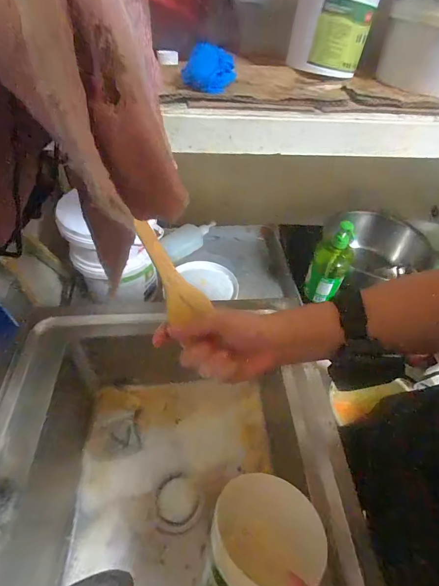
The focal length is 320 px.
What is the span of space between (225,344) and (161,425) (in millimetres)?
474

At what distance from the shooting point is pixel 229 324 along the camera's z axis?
33.3 centimetres

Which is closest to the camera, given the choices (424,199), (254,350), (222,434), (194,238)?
(254,350)

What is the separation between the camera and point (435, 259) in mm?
885

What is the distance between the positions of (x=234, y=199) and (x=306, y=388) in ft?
2.435

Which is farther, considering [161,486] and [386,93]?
[161,486]

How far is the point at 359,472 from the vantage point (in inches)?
19.20

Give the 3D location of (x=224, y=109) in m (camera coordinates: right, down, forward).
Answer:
(0.007, -0.253, 0.431)

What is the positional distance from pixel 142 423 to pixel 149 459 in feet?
0.246

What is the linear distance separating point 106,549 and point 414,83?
91.7 cm

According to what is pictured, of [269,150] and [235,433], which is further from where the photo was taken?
[235,433]

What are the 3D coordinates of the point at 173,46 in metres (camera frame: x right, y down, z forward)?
(-0.080, -0.439, 0.559)

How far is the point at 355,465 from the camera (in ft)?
1.619

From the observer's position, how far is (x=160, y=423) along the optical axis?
2.337ft

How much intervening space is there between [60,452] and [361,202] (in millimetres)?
1175

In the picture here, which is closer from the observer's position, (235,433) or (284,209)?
(235,433)

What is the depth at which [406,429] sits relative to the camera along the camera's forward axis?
50.1 cm

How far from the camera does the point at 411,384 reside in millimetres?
523

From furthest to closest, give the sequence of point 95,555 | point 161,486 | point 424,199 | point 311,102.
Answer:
point 424,199 > point 161,486 > point 95,555 > point 311,102

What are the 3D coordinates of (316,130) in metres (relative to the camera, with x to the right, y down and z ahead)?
(0.136, -0.227, 0.434)

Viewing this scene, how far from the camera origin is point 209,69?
426mm

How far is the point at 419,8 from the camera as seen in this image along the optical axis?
1.414 feet

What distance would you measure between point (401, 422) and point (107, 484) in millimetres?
555
